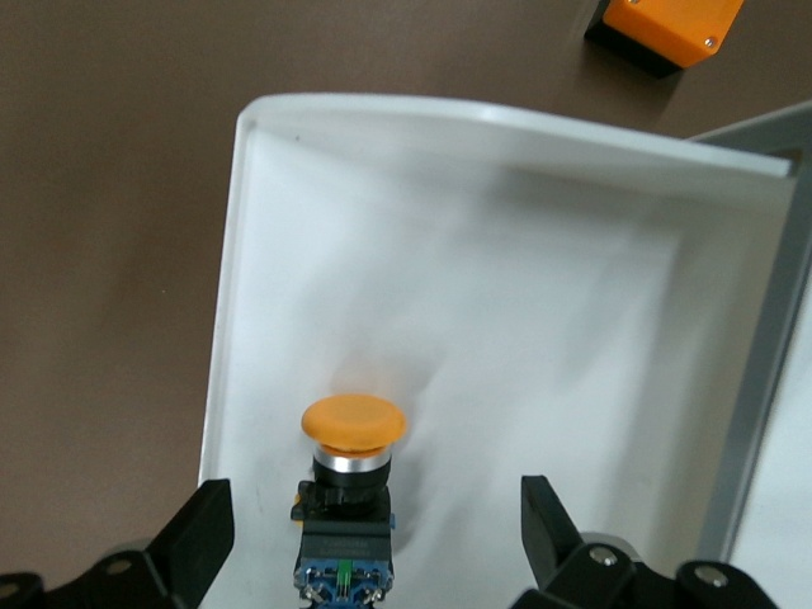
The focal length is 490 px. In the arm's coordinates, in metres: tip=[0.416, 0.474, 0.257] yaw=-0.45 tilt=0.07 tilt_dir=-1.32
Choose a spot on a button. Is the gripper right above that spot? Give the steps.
Button: pixel (347, 495)
Spot straight below the gripper: (376, 471)
Error right in the picture ≈ -0.010 m
Error up in the picture ≈ -0.008 m
Picture right, in the arm's axes = (cos(yaw), sin(yaw)) = (cos(-0.45), sin(-0.45)) = (0.900, -0.435)
Picture up, in the arm's axes = (-sin(yaw), cos(yaw)) = (0.435, 0.900)
Move = error right * picture right + error up * picture up = -0.010 * (0.900, -0.435) + (-0.008) * (0.435, 0.900) = (-0.012, -0.003) m
Target = tip + move = (0.416, 0.474) + (-0.012, -0.003) = (0.404, 0.471) m
Distance to move = sqrt((-0.012)^2 + (-0.003)^2) = 0.012 m
Lined up (within 0.02 m)? 0.012 < 0.02, so yes
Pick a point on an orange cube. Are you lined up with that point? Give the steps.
Orange cube: pixel (666, 26)
Spot straight below the gripper: (376, 471)
Error right in the picture ≈ 0.202 m
Error up in the picture ≈ 0.215 m
Picture right, in the arm's axes = (cos(yaw), sin(yaw)) = (cos(-0.45), sin(-0.45)) = (0.900, -0.435)
Picture up, in the arm's axes = (-sin(yaw), cos(yaw)) = (0.435, 0.900)
Move = error right * picture right + error up * picture up = 0.202 * (0.900, -0.435) + 0.215 * (0.435, 0.900) = (0.275, 0.106) m
Target = tip + move = (0.416, 0.474) + (0.275, 0.106) = (0.691, 0.580) m
Distance to move = sqrt(0.275^2 + 0.106^2) = 0.295 m
Lined up (within 0.02 m)? 0.295 >= 0.02, so no
